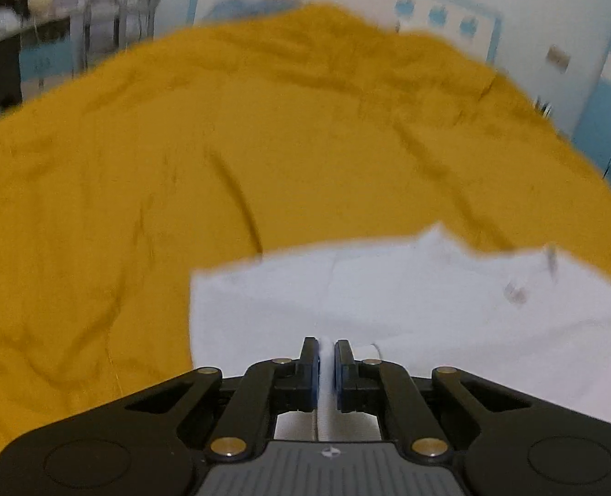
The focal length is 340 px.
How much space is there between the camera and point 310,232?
0.296 meters

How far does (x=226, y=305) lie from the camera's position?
0.706ft

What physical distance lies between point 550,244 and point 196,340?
15.67 inches

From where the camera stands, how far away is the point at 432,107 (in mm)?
728

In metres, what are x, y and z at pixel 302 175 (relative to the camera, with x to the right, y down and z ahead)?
(-0.004, -0.081, 0.375)

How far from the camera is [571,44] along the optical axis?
1.210 metres

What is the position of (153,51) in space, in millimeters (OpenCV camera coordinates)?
(-400, -509, 708)

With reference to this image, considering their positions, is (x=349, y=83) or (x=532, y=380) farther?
(x=349, y=83)

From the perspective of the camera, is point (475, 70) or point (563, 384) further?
point (475, 70)

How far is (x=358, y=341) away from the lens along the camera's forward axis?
0.209 metres

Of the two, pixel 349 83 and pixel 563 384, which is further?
pixel 349 83

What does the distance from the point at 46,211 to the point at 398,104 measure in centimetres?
70.3

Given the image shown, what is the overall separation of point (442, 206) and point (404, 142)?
7.43 inches

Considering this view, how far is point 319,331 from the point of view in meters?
0.211

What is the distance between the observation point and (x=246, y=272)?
9.53 inches

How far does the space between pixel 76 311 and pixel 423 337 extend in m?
0.244

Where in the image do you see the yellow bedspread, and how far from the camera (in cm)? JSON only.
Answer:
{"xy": [145, 166], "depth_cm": 34.9}

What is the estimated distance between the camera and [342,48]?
102.7 centimetres
